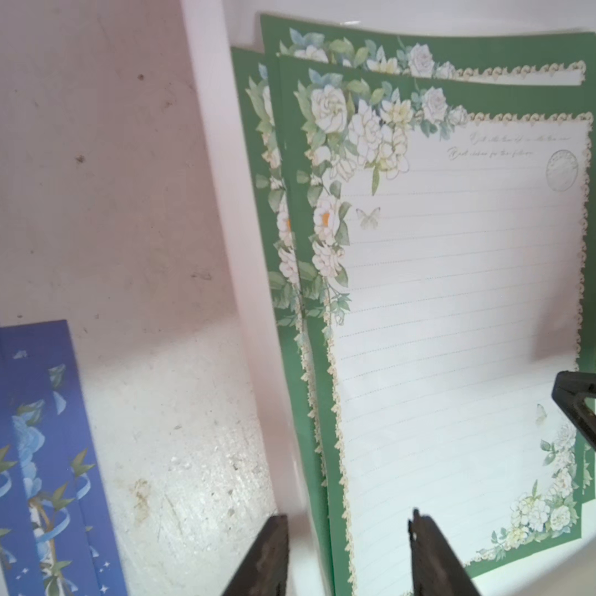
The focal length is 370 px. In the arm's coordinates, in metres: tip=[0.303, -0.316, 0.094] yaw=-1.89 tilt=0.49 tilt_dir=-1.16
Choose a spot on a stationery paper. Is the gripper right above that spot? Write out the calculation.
Stationery paper: at (443, 192)
Where the gripper would land: (283, 422)
Offset right in the image ≈ 0.078 m
Offset up in the image ≈ 0.096 m
Image right, in the arm's axes = (cos(yaw), sin(yaw)) = (cos(-1.89), sin(-1.89)) = (-0.314, -0.949)
Image up, in the arm's axes = (-sin(yaw), cos(yaw)) = (0.949, -0.314)
Move = offset right × image right + offset up × image up = 0.078 × (-0.314, -0.949) + 0.096 × (0.949, -0.314) = (0.067, -0.104) m
Target = tip + move = (0.303, -0.316) + (0.067, -0.104) = (0.370, -0.420) m
Distance to move = √(0.067² + (-0.104)²) = 0.124 m
Lined up (within 0.02 m)? 0.124 ≥ 0.02, so no
